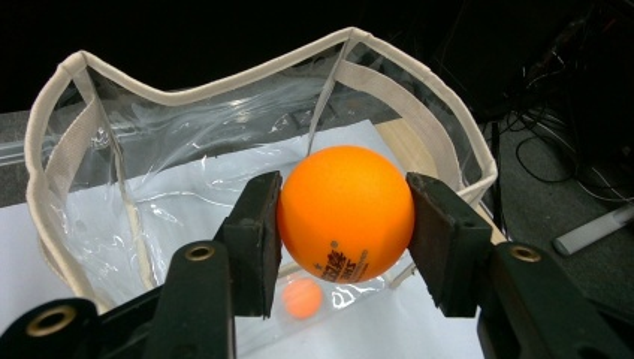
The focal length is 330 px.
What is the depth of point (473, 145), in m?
0.240
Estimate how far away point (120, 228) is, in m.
0.358
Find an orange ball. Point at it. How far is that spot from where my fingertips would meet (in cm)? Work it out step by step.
Where the fingertips would meet: at (342, 198), depth ~ 11.2 cm
Orange ball: at (302, 295), depth ~ 32.9 cm
Forward = object depth - fingertip depth = 32.9 - 11.2 = 21.7 cm
Right of the fingertips ~ -2.3 cm
Down from the fingertips ~ 11.1 cm
Distance = sqrt(forward**2 + right**2 + down**2) = sqrt(21.7**2 + (-2.3)**2 + 11.1**2) = 24.5 cm
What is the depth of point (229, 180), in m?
0.413
